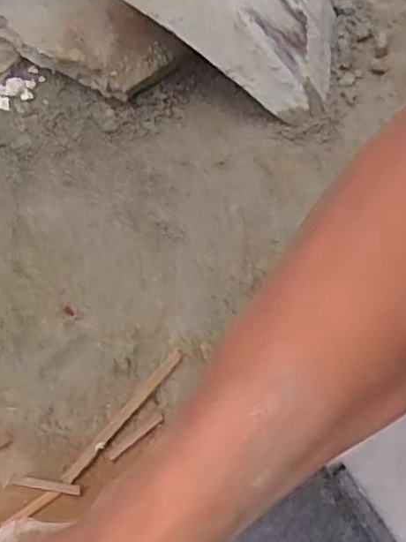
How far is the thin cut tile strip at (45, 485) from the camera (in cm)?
45.0
